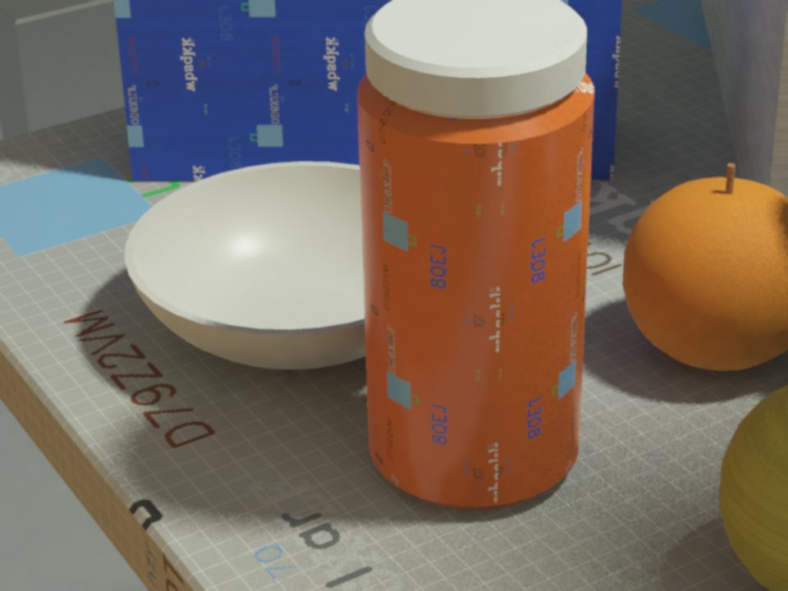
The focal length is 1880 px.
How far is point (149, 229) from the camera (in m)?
0.661
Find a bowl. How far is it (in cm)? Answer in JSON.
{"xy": [258, 264], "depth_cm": 68.6}
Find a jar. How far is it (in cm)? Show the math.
Location: (474, 245)
Endpoints: (363, 254), (587, 254)
Size in the image = 587 - 363 = 224 px
Real size ≈ 6.4 cm
Depth = focal length × real size / size in the image = 1880 × 6.4 / 224 = 53.7 cm
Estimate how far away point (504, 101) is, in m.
0.496
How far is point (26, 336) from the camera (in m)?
0.659
